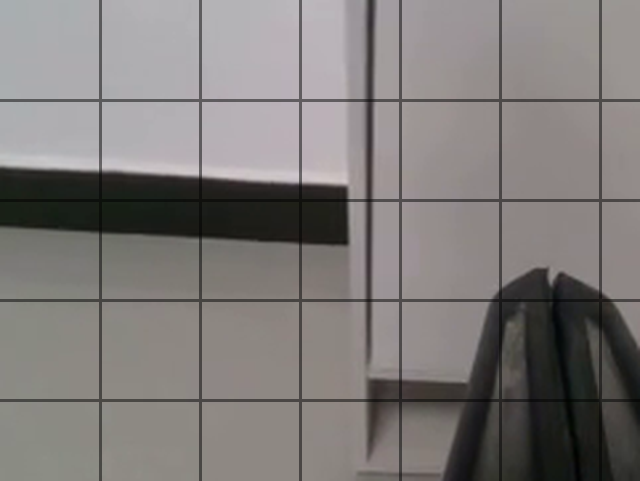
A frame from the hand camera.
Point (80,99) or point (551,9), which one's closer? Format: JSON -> {"estimate": "point (551,9)"}
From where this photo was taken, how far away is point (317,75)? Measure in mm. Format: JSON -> {"estimate_mm": 787}
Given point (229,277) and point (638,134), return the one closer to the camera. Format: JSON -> {"estimate": "point (638,134)"}
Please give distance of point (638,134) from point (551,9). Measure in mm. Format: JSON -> {"estimate_mm": 93}
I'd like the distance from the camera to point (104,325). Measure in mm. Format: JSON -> {"estimate_mm": 835}
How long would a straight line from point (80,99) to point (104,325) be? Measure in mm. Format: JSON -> {"estimate_mm": 203}
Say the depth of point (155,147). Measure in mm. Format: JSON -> {"estimate_mm": 856}
